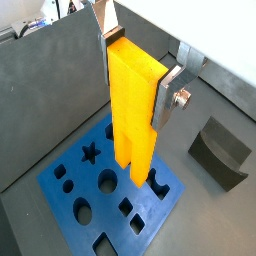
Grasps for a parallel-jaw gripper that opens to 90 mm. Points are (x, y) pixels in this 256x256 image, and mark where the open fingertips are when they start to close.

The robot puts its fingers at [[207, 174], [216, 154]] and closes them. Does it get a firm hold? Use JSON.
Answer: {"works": true}

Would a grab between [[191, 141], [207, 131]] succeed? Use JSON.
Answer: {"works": false, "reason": "off_balance"}

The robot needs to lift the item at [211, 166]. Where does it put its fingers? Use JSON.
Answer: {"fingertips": [[229, 163], [234, 193]]}

